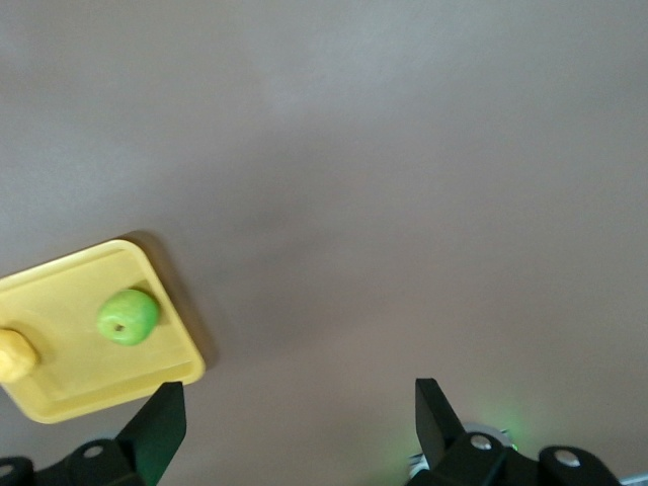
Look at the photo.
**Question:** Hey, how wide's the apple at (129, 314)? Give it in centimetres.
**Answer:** 7.7 cm.

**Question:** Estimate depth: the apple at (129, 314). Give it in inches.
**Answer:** 22.0 in.

